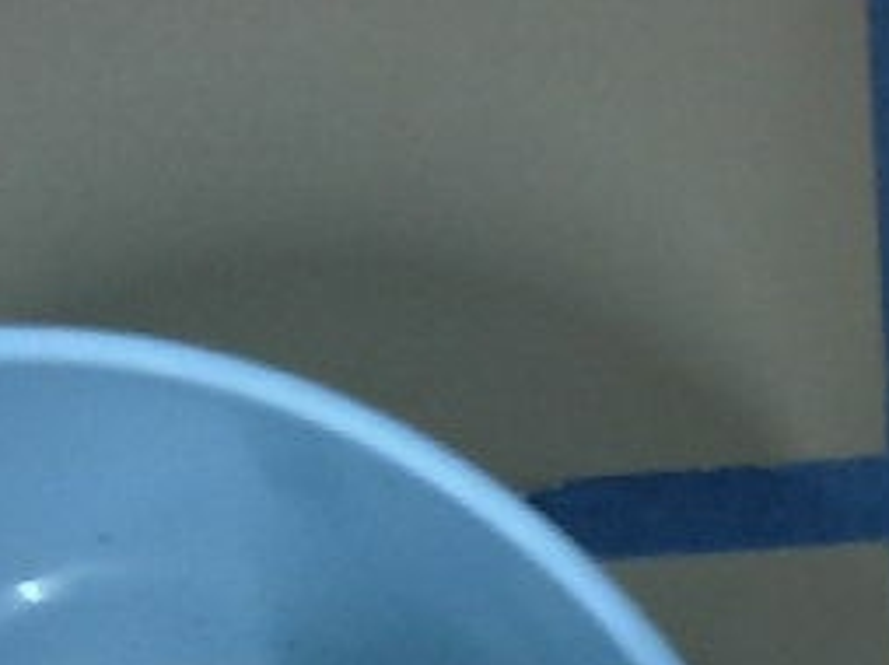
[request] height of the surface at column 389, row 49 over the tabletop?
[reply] It's 0.0in up.
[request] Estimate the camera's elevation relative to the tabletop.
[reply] The camera is at 7.2in.
